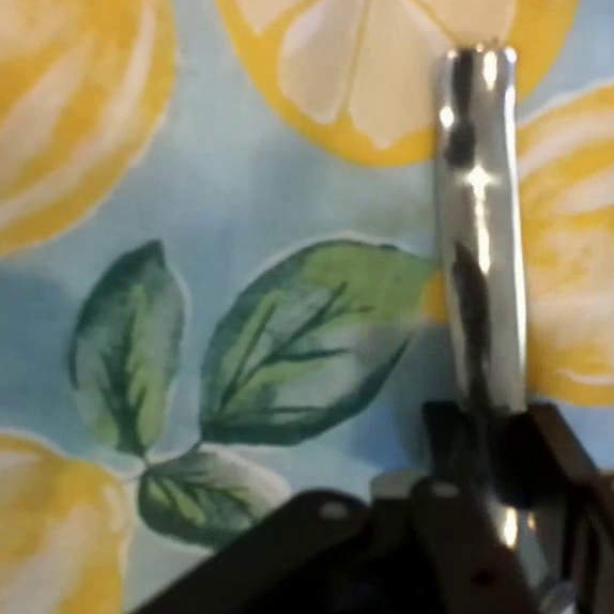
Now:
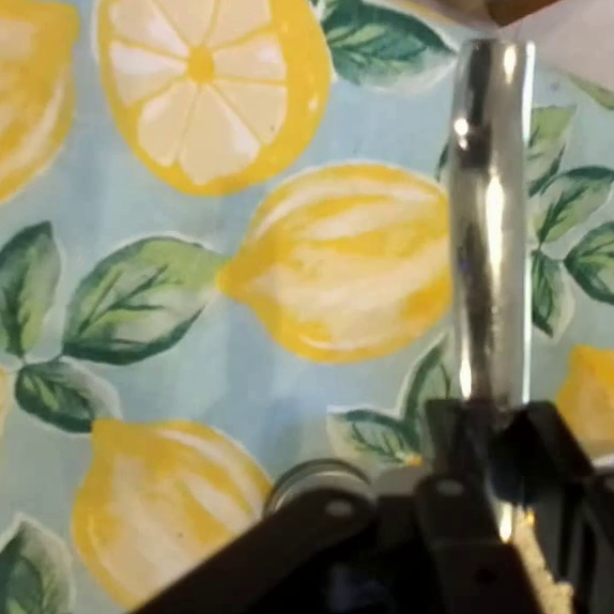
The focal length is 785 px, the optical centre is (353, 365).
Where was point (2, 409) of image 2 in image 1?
[124, 535]
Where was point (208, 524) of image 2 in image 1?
out of view
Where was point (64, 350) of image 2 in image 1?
[204, 434]
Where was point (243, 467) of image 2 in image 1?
hidden
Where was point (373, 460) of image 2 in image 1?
out of view
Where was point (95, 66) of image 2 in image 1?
out of view
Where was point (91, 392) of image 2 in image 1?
[250, 489]
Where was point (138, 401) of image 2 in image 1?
hidden
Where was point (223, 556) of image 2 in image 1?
on the gripper
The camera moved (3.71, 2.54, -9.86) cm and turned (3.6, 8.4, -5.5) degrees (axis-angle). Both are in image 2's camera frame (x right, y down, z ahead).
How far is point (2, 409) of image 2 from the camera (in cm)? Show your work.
In image 1: (124, 535)
Lens distortion: small
Corrected for the turn = (124, 535) rotated by (-3.6, -8.4, 5.5) degrees = (-31, 569)
Parallax in y = 569 - 409 = 160 px
Pixels from centre = 569 - 365 = 204 px
Depth = (focal length * move down - pixels from centre * move ahead) / parallax = (785 * 2.54 - 204 * (-9.86)) / 160 = (1993.9 - (-2011.44)) / 160 = 4005.34 / 160 = 25.0 cm
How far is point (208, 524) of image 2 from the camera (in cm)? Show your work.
In image 1: out of view, so can't triangulate
Depth ~ 28.1 cm
